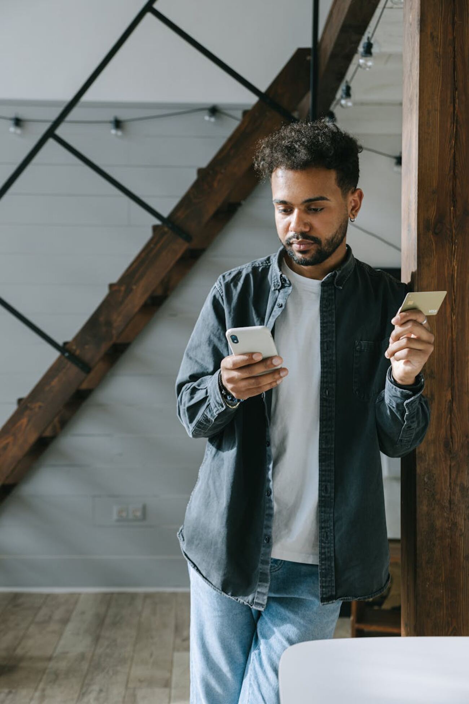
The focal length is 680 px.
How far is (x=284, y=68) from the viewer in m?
3.42

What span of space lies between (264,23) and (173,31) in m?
0.52

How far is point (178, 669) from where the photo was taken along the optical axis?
9.60 feet

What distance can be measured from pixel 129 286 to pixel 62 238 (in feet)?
2.41

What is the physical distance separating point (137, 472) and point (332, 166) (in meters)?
2.75

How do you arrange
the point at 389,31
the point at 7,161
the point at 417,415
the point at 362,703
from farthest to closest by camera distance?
the point at 7,161 > the point at 389,31 > the point at 417,415 > the point at 362,703

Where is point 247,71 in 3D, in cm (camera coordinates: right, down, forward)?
(7, -156, 379)

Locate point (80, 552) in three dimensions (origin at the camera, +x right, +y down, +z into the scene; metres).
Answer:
(-0.88, 1.15, 3.89)

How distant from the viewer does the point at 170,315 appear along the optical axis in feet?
12.8

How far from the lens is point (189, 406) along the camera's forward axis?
152 centimetres

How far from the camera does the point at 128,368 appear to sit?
12.7 feet

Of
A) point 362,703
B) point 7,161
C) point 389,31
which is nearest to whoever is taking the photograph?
point 362,703

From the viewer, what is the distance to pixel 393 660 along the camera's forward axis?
96 cm

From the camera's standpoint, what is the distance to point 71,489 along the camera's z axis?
3.87m

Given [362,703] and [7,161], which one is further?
[7,161]

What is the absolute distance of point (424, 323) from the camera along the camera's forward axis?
1.39 metres

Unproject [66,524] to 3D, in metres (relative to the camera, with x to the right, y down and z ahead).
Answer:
(-0.96, 0.99, 3.88)

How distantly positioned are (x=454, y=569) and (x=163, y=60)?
3211mm

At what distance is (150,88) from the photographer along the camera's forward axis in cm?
382

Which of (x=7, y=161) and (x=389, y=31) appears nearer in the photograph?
(x=389, y=31)

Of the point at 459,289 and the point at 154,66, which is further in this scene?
the point at 154,66

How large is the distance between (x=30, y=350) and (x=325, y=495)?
9.08 ft

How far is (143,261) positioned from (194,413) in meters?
1.96
